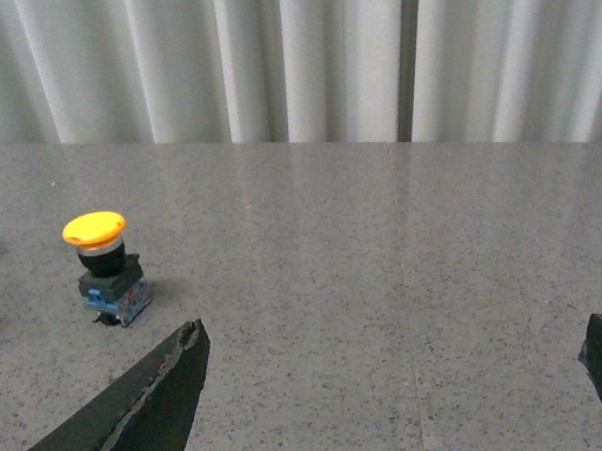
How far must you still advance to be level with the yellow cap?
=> 0.192 m or so.
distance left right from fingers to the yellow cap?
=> About 0.176 m left.
